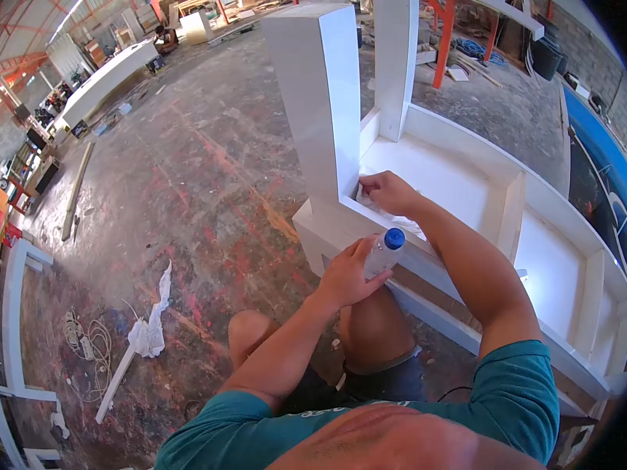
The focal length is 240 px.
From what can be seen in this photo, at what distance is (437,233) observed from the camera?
37.2 cm

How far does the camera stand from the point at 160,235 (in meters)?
1.186

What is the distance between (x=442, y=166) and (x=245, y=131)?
4.263ft

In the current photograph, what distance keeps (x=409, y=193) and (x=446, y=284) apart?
0.699 ft

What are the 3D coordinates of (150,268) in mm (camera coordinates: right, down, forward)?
(-895, 195, 1110)

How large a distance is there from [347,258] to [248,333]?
0.246 m

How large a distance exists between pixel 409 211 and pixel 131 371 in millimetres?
1395

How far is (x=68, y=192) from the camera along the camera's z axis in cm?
163.7

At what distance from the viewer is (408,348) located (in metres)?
0.445

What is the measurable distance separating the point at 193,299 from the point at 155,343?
320mm

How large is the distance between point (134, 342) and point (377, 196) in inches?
50.45

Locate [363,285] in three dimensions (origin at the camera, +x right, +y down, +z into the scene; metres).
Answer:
(0.092, 0.091, 0.425)

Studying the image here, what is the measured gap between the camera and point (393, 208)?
1.361 ft

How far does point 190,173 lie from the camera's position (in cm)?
136.9

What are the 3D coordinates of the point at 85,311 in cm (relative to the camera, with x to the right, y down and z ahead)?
(-150.1, 53.9, 100.4)

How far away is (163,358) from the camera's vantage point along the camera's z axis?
881 millimetres

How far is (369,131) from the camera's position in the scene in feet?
2.010

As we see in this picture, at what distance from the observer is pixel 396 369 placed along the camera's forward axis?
442mm
